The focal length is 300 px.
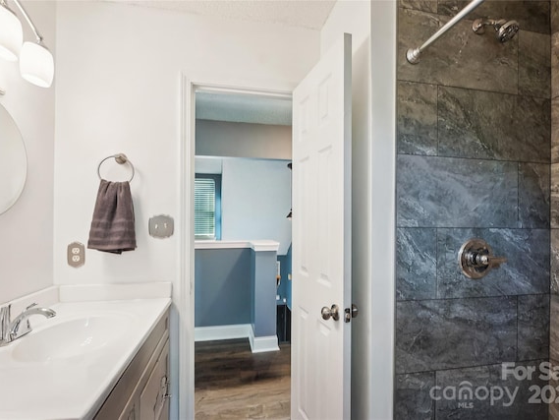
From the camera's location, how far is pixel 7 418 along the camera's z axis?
2.14 ft

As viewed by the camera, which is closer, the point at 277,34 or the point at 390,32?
the point at 390,32

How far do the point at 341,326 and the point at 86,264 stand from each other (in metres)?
1.35

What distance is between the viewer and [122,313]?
1393mm

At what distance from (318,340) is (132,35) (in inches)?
74.4

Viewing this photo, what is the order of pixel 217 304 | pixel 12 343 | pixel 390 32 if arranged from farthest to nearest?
pixel 217 304
pixel 390 32
pixel 12 343

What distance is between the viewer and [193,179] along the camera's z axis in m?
1.75

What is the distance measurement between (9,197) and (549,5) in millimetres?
2597

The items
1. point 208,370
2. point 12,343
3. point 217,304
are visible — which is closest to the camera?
point 12,343

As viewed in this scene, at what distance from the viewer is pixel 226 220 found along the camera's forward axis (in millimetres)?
4649

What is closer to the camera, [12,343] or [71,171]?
[12,343]

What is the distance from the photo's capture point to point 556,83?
1.38 meters

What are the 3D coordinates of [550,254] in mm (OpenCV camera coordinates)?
(1296, 211, 1399)

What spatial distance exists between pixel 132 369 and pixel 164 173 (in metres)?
1.02

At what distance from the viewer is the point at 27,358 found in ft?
3.47

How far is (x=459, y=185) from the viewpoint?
1.30 m

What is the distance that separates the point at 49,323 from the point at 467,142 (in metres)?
1.93

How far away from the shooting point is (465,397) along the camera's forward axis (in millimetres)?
1309

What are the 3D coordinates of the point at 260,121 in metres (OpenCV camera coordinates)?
(-0.20, -0.95, 3.25)

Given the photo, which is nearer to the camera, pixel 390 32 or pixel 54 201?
pixel 390 32

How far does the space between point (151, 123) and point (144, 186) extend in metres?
0.35

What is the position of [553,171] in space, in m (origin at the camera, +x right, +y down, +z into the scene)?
(1.30, -0.18, 1.39)

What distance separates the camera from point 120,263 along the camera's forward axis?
1.67m
